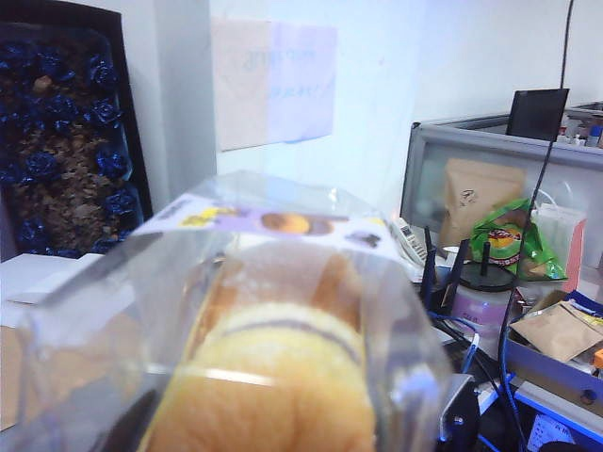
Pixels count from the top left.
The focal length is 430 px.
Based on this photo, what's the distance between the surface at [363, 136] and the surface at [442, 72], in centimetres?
58.0
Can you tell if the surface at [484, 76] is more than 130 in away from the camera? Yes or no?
No
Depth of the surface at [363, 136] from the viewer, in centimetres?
103.0
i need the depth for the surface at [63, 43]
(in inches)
26.2
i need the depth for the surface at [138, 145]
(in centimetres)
72.4
